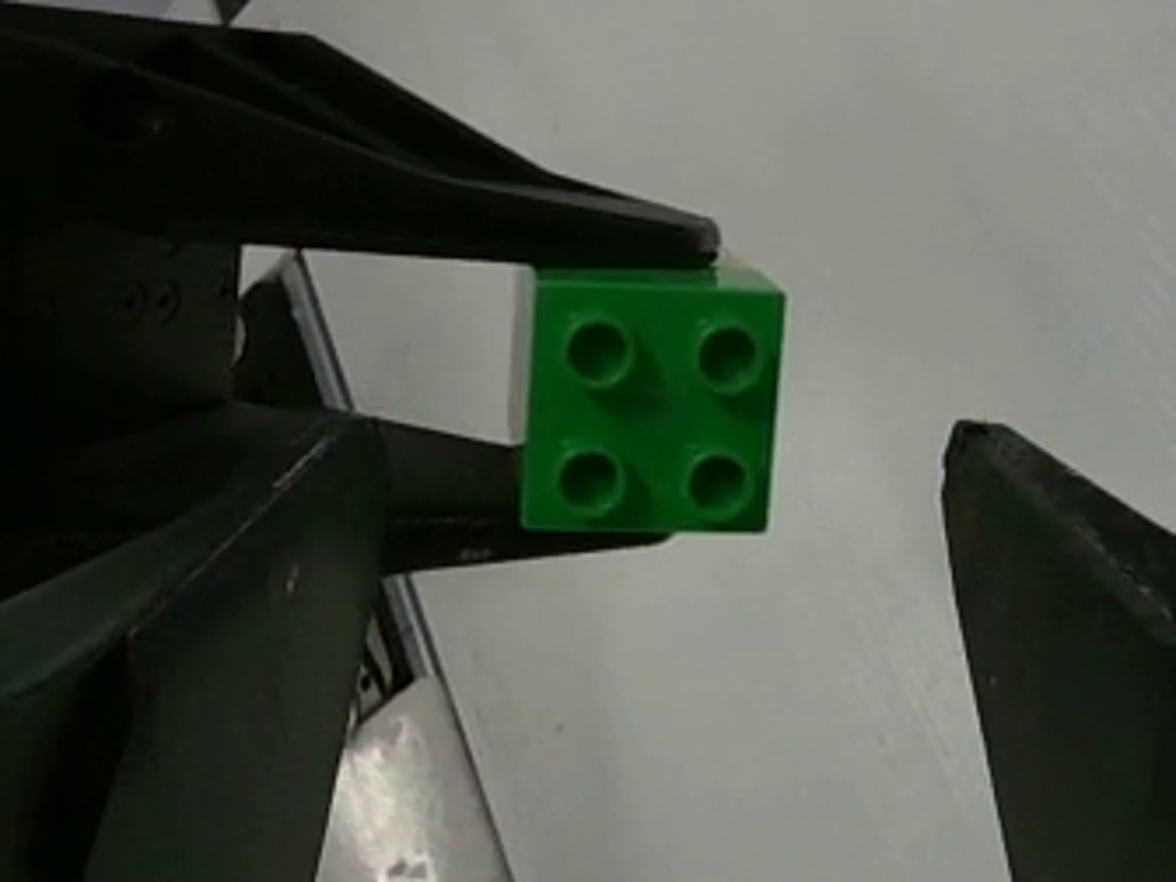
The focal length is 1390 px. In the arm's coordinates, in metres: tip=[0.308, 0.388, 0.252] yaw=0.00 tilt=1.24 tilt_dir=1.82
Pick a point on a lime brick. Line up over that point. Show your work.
Lime brick: pixel (652, 365)
Going straight down, the gripper lands at: (763, 469)
Offset right in the image ≈ -0.010 m
Offset up in the image ≈ 0.012 m
Image right, in the arm's axes = (cos(yaw), sin(yaw)) = (cos(0.00), sin(0.00)) = (1.000, 0.000)
Image up, in the arm's axes = (-sin(yaw), cos(yaw)) = (0.000, 1.000)
Move = offset right × image right + offset up × image up = -0.010 × (1.000, 0.000) + 0.012 × (0.000, 1.000) = (-0.010, 0.012) m
New position = tip + move = (0.308, 0.388) + (-0.010, 0.012) = (0.298, 0.400) m
Distance to move = √((-0.010)² + 0.012²) = 0.016 m
Lined up before the move (within 0.02 m)? 0.016 < 0.02, so yes
